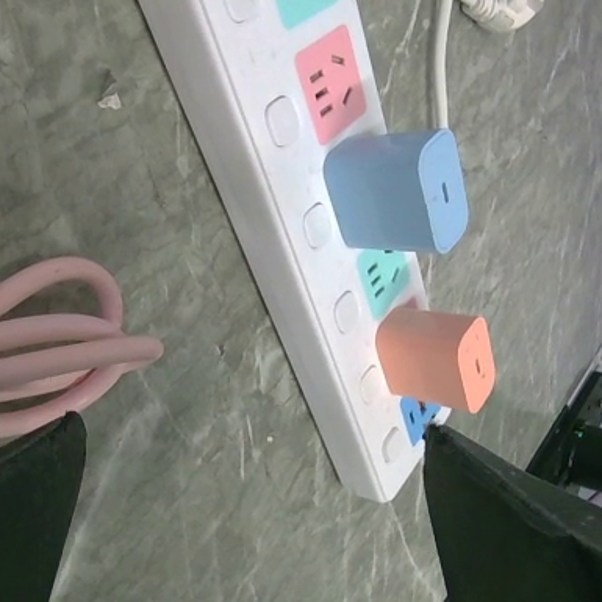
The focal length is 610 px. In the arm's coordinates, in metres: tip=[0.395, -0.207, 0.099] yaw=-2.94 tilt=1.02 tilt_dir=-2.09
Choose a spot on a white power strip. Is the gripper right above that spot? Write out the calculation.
White power strip: pixel (266, 60)
Where the gripper would land: (98, 388)
Error right in the image: about 0.057 m
Error up in the image: about 0.107 m
Image right, in the arm's axes = (cos(yaw), sin(yaw)) = (cos(-2.94), sin(-2.94)) = (-0.980, -0.200)
Image up, in the arm's axes = (-sin(yaw), cos(yaw)) = (0.200, -0.980)
Move = error right * image right + error up * image up = 0.057 * (-0.980, -0.200) + 0.107 * (0.200, -0.980) = (-0.034, -0.116) m
Goal = tip + move = (0.395, -0.207) + (-0.034, -0.116) = (0.361, -0.323) m
Length of the move = sqrt((-0.034)^2 + (-0.116)^2) = 0.121 m
Lined up (within 0.02 m)? 0.121 >= 0.02, so no
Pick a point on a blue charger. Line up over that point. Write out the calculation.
Blue charger: pixel (394, 185)
Where the gripper would land: (98, 388)
Error right in the image: about 0.092 m
Error up in the image: about 0.067 m
Image right, in the arm's axes = (cos(yaw), sin(yaw)) = (cos(-2.94), sin(-2.94)) = (-0.980, -0.200)
Image up, in the arm's axes = (-sin(yaw), cos(yaw)) = (0.200, -0.980)
Move = error right * image right + error up * image up = 0.092 * (-0.980, -0.200) + 0.067 * (0.200, -0.980) = (-0.077, -0.084) m
Goal = tip + move = (0.395, -0.207) + (-0.077, -0.084) = (0.318, -0.291) m
Length of the move = sqrt((-0.077)^2 + (-0.084)^2) = 0.114 m
Lined up to begin with (within 0.02 m)? 0.114 >= 0.02, so no
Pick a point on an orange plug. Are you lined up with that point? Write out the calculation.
Orange plug: pixel (437, 357)
Where the gripper would land: (98, 388)
Error right in the image: about 0.135 m
Error up in the image: about -0.001 m
Image right, in the arm's axes = (cos(yaw), sin(yaw)) = (cos(-2.94), sin(-2.94)) = (-0.980, -0.200)
Image up, in the arm's axes = (-sin(yaw), cos(yaw)) = (0.200, -0.980)
Move = error right * image right + error up * image up = 0.135 * (-0.980, -0.200) + (-0.001) * (0.200, -0.980) = (-0.133, -0.026) m
Goal = tip + move = (0.395, -0.207) + (-0.133, -0.026) = (0.262, -0.233) m
Length of the move = sqrt((-0.133)^2 + (-0.026)^2) = 0.136 m
Lined up (within 0.02 m)? 0.136 >= 0.02, so no
